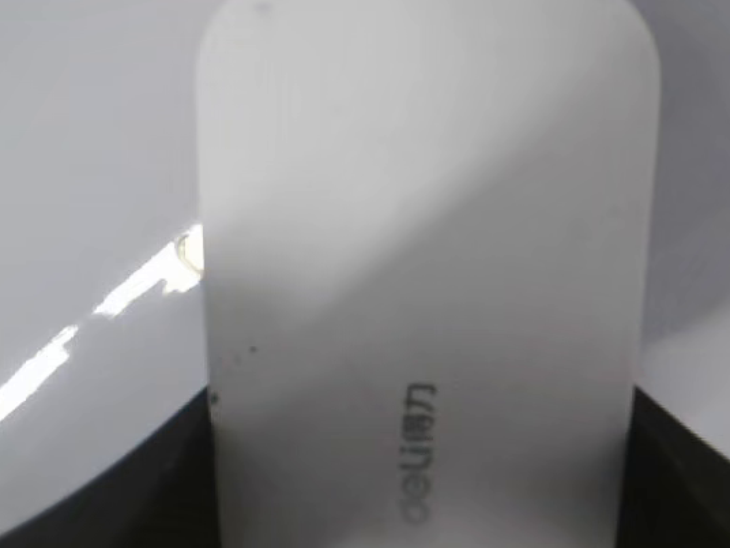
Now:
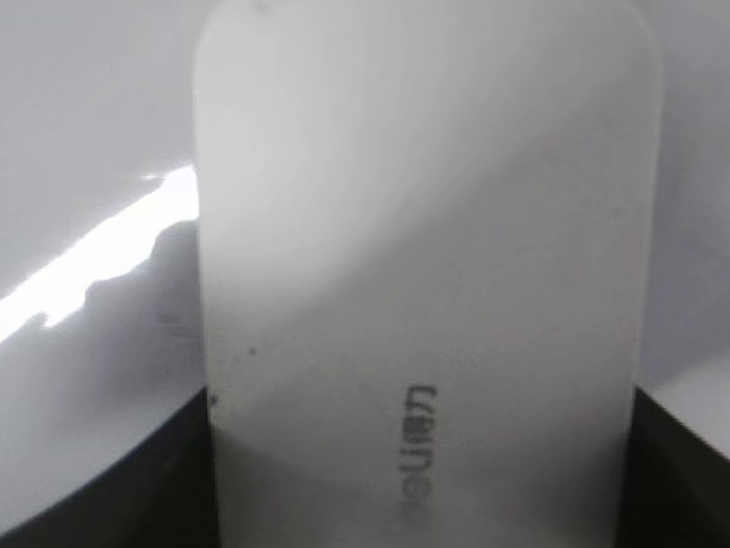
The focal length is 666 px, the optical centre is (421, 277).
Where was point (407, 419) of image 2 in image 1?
moved
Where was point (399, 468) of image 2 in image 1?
moved
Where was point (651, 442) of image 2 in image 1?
on the gripper
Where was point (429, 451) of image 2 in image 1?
moved
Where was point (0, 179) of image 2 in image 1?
[85, 160]
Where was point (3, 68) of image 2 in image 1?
[81, 72]
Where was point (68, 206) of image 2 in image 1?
[137, 181]
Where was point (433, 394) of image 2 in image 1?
moved
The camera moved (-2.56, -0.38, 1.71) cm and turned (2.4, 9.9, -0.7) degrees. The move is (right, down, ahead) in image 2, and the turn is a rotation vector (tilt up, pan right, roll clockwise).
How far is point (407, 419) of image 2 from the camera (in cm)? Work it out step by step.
Match in image 1: it moved, so can't triangulate
Depth by eye ≈ 9.2 cm
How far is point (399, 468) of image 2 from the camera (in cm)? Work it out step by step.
Match in image 1: it moved, so can't triangulate
Depth by eye ≈ 9.4 cm
